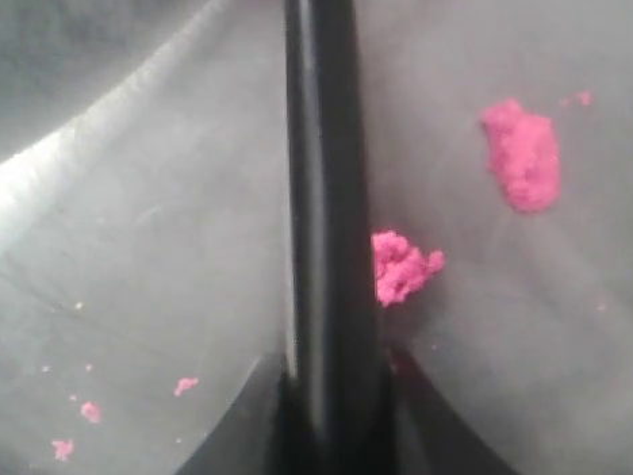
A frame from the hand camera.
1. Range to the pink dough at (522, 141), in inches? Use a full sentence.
In this image, the depth of the pink dough at (522, 141) is roughly 5 in.
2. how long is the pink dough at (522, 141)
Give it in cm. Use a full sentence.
The overall length of the pink dough at (522, 141) works out to 2 cm.
